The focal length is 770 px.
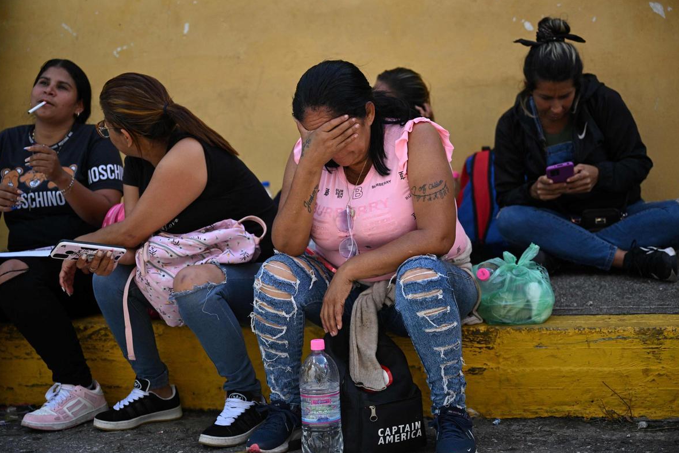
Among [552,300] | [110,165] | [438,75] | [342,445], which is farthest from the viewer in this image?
[438,75]

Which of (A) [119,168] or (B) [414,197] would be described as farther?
(A) [119,168]

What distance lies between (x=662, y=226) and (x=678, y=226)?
0.08 meters

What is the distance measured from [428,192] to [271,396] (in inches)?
39.8

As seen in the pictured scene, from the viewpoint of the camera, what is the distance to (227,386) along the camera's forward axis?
3.20 metres

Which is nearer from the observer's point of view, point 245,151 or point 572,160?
point 572,160

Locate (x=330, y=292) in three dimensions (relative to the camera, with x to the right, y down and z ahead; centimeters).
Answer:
(-3, 24, 285)

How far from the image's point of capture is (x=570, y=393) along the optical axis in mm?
3157

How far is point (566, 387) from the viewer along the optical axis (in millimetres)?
3153

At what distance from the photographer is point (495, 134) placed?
431 cm

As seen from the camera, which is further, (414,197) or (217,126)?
(217,126)

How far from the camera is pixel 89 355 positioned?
373 centimetres

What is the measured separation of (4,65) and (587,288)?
3.99 metres

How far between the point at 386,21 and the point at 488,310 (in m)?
2.21

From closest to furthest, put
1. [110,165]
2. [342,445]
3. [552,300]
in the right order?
1. [342,445]
2. [552,300]
3. [110,165]

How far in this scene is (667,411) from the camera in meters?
3.09

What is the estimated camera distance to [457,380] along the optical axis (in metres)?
2.74

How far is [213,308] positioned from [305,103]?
3.01 feet

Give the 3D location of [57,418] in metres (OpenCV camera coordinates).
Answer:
(-1.25, 0.85, 3.42)

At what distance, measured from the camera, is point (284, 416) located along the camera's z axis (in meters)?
2.97

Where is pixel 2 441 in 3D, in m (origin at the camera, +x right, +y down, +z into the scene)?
(-1.47, 0.94, 3.36)

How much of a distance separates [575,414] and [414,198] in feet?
3.80

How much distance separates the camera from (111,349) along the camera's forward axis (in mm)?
3698
